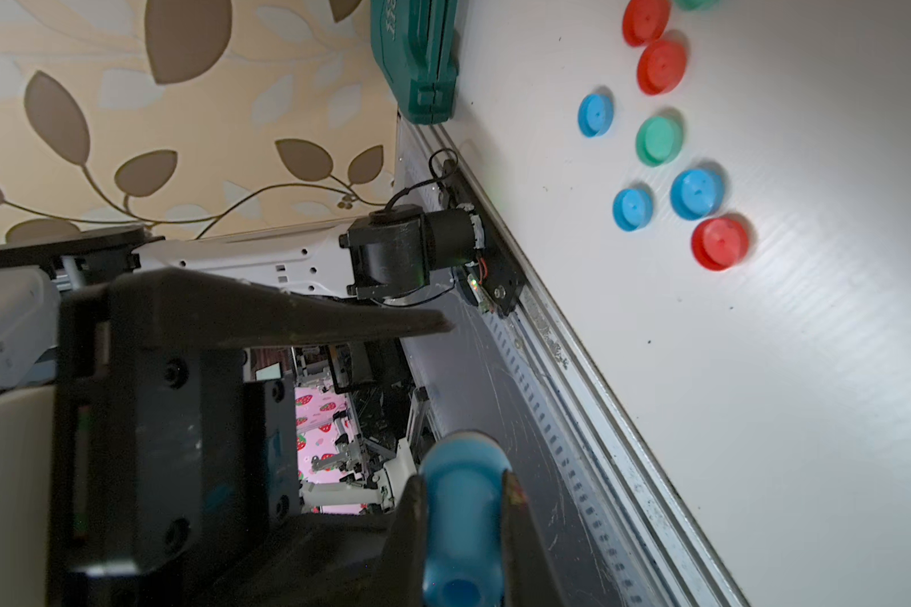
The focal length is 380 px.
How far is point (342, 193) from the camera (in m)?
0.712
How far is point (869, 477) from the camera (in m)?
0.164
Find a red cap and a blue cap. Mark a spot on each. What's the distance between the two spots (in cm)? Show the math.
Red cap: at (661, 67), depth ≈ 20.6 cm
Blue cap: at (699, 188), depth ≈ 20.1 cm
Offset in the image plane ≈ 6.4 cm
Depth offset = 20.6 − 20.1 = 0.5 cm
Total distance = √(offset in the image plane² + depth offset²) = √(6.4² + 0.5²) = 6.4 cm
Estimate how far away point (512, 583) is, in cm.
6.5
